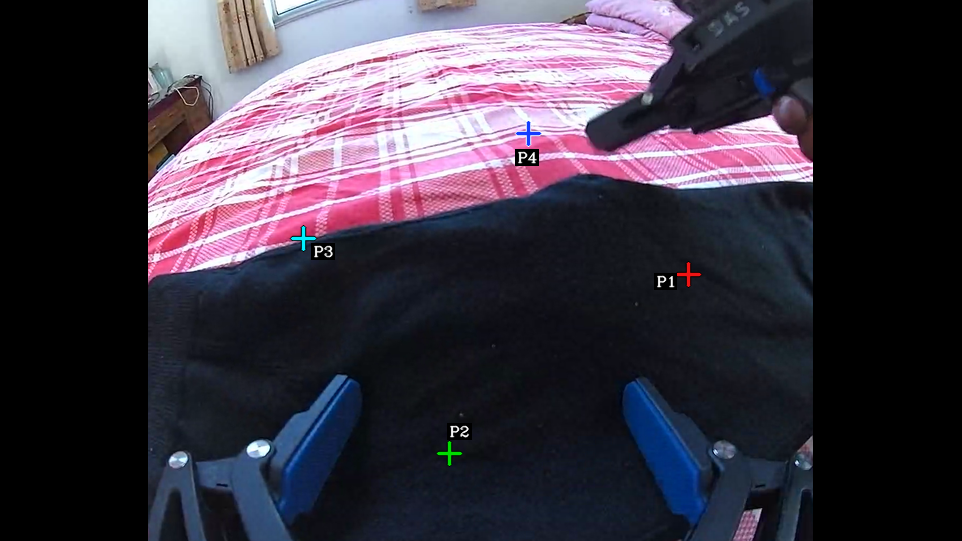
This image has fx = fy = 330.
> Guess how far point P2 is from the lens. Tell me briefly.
Estimated at 9.1 cm.
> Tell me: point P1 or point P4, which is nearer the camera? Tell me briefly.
Point P1 is in front.
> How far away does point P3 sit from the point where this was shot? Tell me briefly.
Approximately 16.6 cm.
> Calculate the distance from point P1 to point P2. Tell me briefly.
roughly 12.5 cm
